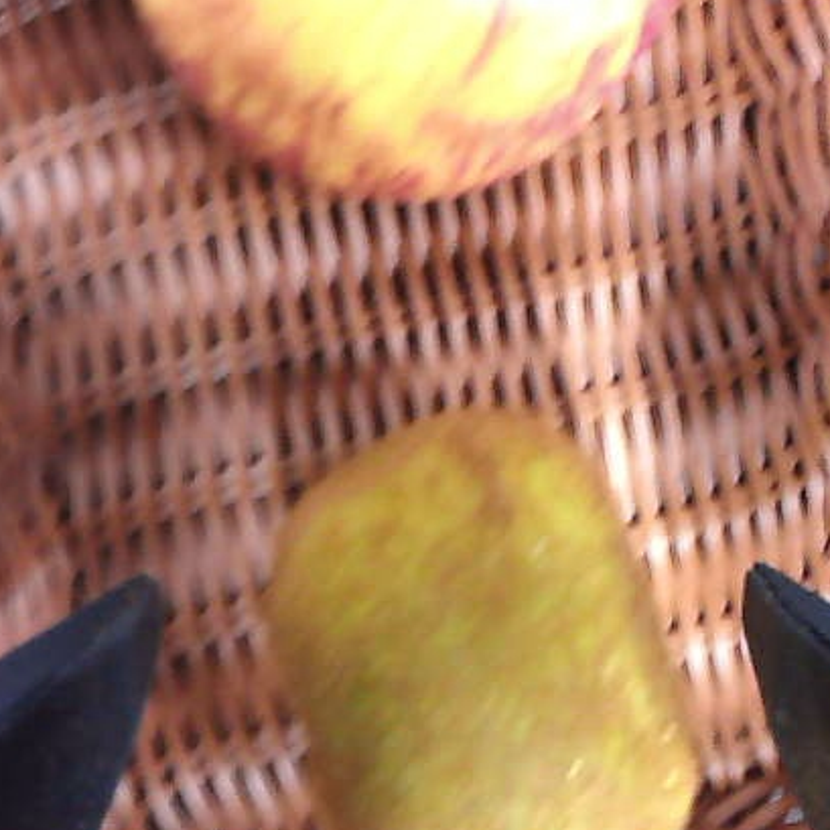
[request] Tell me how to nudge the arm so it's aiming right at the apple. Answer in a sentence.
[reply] 6 millimetres left and 72 millimetres up should do it.
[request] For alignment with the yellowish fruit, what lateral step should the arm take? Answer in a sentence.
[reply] It comes to 2 millimetres right.
